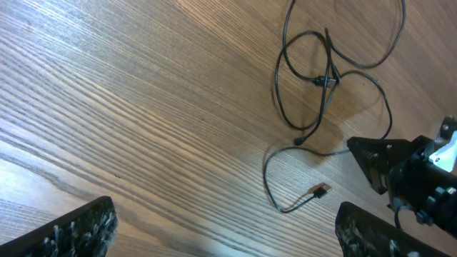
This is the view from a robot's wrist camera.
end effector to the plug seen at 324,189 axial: 23.0 centimeters
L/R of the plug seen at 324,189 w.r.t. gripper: Right
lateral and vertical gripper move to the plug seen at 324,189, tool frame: 15.9 centimeters right; 18.7 centimeters down
